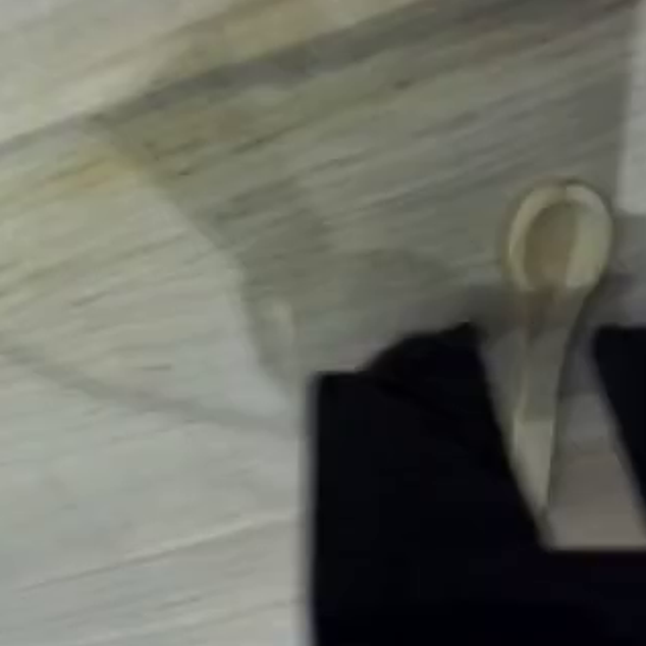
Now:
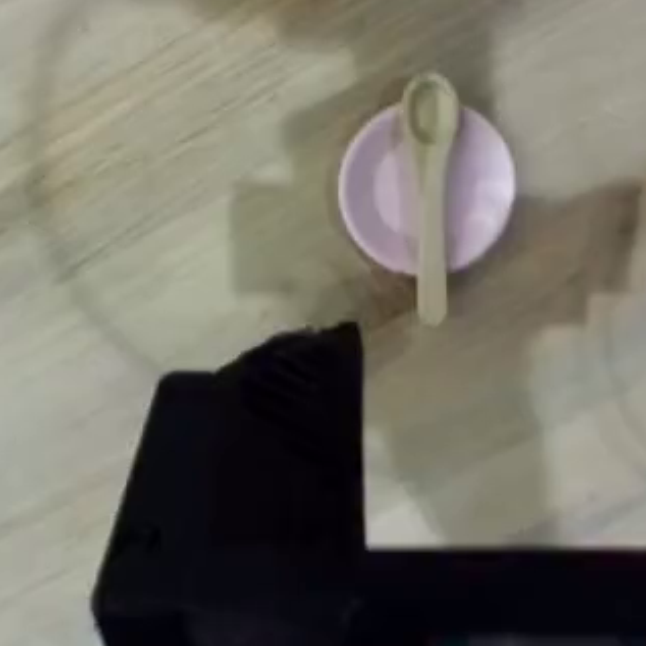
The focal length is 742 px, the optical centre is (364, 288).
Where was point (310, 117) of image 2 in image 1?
out of view
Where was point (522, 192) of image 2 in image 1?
out of view
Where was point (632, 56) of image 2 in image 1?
out of view
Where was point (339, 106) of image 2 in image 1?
out of view
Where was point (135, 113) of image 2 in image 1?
out of view
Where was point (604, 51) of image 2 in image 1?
out of view
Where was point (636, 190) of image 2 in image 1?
out of view
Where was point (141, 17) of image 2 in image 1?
out of view
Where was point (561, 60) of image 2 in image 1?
out of view
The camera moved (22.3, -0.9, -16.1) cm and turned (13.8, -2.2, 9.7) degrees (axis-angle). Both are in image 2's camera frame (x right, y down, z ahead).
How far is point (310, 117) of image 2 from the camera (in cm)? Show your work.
Same point in image 1: out of view, so can't triangulate
Estimated depth ≈ 32.9 cm
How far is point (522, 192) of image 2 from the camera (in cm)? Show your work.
Same point in image 1: out of view, so can't triangulate
Estimated depth ≈ 34.6 cm
